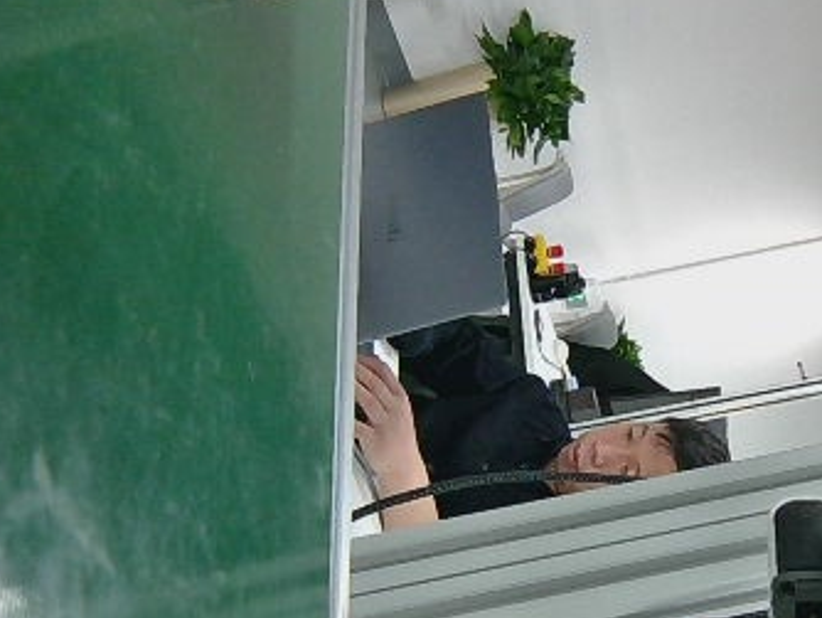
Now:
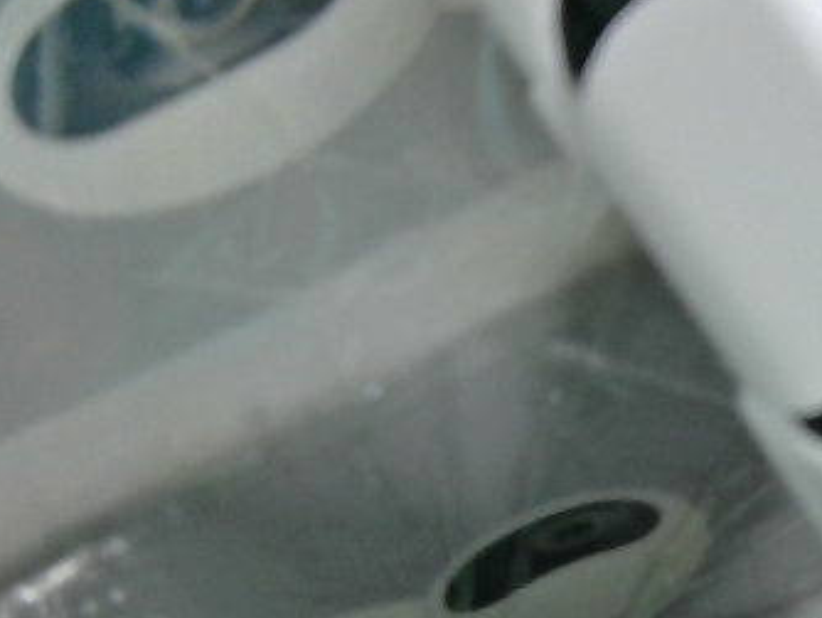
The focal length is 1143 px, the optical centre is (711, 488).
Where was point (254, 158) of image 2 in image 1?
out of view
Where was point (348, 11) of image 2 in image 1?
out of view
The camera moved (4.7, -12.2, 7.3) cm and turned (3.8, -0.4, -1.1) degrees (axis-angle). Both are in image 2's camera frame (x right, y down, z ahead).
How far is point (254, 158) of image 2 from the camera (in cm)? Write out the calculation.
In image 1: out of view, so can't triangulate
Estimated depth ≈ 12.1 cm
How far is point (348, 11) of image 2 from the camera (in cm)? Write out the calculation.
In image 1: out of view, so can't triangulate
Estimated depth ≈ 12.8 cm
